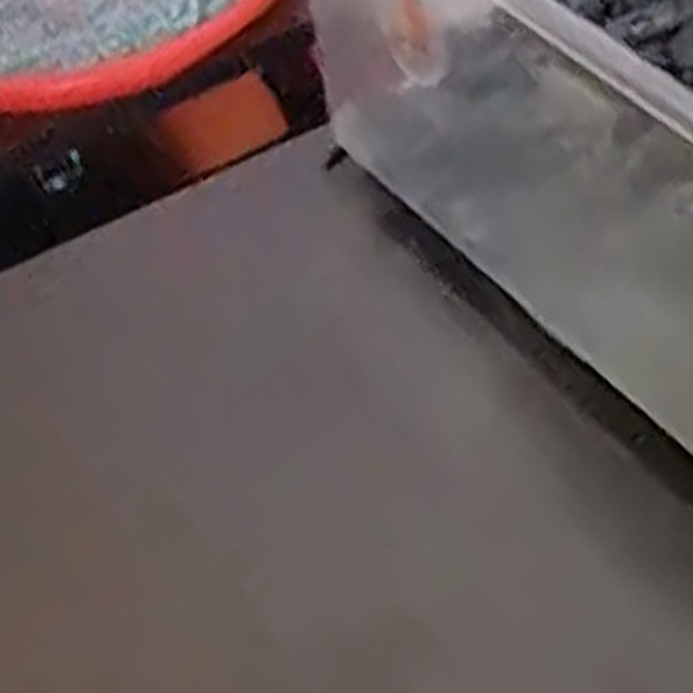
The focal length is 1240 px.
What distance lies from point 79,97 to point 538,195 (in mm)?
210

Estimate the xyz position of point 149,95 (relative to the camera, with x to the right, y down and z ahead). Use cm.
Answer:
(-8.9, -11.3, 54.9)

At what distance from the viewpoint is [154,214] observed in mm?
480

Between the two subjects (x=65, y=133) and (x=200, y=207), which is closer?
(x=200, y=207)

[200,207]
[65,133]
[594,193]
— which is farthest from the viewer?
[65,133]

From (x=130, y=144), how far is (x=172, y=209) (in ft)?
0.309

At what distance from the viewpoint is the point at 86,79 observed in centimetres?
52.6

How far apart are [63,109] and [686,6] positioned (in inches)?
10.17

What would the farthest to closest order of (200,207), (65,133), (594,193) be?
1. (65,133)
2. (200,207)
3. (594,193)

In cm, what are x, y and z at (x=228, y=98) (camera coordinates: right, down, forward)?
(-5.5, -11.6, 57.4)

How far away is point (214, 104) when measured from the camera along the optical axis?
0.572m

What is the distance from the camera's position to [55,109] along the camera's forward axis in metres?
0.528

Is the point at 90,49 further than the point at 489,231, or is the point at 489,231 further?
the point at 90,49

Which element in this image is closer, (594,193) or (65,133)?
(594,193)

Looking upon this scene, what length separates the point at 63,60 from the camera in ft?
1.777

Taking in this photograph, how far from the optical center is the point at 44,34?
551 millimetres

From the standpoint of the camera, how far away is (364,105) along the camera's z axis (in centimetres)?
49.5

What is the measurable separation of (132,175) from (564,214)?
0.228 m

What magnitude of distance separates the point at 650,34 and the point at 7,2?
0.950ft

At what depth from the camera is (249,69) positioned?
56.9 cm

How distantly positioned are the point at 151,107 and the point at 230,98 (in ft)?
0.133

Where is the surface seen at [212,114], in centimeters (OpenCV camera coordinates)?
(-6.3, -10.9, 57.6)

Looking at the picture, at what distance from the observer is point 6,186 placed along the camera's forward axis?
0.547m
